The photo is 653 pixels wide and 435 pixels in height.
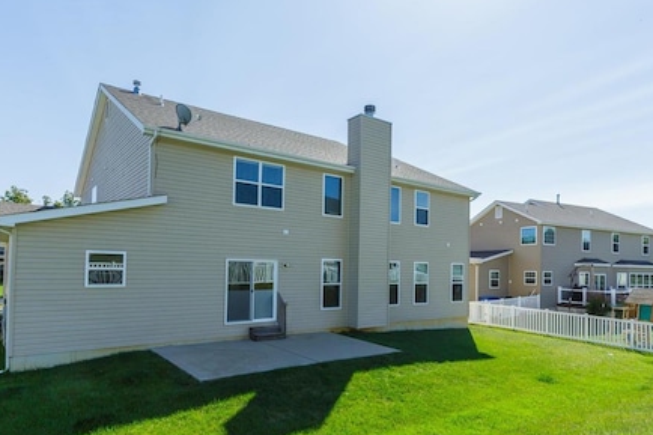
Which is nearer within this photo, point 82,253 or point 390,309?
point 82,253

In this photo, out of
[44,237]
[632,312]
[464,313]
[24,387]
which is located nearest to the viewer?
[24,387]

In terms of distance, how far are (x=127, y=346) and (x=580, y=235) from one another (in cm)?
2993

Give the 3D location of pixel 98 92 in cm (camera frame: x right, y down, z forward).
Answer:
(-750, -404, 1368)

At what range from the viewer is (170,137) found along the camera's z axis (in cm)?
1028

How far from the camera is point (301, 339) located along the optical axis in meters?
11.4

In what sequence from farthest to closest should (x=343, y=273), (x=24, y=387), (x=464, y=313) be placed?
(x=464, y=313) → (x=343, y=273) → (x=24, y=387)

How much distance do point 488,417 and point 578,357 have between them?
655 cm

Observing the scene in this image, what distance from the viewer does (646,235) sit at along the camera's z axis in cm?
3202

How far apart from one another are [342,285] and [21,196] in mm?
54145

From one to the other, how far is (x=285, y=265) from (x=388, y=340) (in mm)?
3938

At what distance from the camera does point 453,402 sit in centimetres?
723

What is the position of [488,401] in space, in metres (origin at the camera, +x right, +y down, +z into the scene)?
(3.08, 3.51, 7.37)

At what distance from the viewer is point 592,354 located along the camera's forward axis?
11.7 meters

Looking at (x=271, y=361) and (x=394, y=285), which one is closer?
(x=271, y=361)

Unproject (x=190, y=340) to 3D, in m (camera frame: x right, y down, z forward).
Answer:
(-3.54, 3.25, 10.19)

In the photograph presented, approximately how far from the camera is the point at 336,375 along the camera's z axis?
817cm

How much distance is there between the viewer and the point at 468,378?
8.68 metres

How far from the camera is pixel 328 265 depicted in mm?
13114

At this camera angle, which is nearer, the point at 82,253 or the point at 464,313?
the point at 82,253

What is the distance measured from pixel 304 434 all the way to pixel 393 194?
10.7 metres

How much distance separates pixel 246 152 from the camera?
11.5m

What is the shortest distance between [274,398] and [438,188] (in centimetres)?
1133
